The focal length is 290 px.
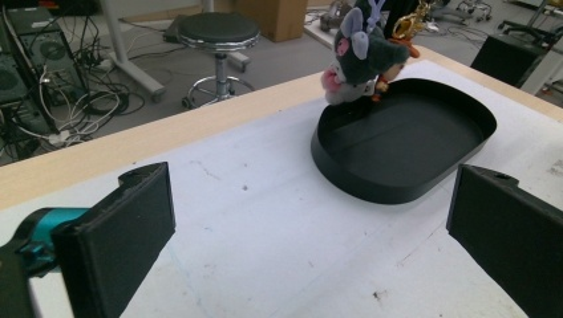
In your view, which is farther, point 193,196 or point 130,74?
point 130,74

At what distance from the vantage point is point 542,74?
1.63 m

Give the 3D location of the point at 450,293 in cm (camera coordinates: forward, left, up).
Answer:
(24.2, -14.3, -11.4)

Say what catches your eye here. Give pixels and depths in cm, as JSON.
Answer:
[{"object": "tray", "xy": [345, 174], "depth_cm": 29.5}]

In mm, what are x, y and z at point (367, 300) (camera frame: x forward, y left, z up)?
(230, -69, -113)

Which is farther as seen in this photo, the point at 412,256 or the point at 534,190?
the point at 534,190

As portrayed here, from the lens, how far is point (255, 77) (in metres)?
1.73

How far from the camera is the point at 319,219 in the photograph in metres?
0.28

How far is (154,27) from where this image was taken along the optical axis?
207.0 cm

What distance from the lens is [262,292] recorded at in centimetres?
22.5

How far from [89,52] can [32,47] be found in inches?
18.53

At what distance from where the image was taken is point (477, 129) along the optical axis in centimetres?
42.6

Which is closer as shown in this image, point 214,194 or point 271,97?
point 214,194

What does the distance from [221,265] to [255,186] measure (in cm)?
9.2

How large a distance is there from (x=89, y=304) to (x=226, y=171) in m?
0.26

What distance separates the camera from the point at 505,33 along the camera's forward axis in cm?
289.2

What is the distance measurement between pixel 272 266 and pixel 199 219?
8.1cm

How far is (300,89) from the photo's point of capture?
0.49m
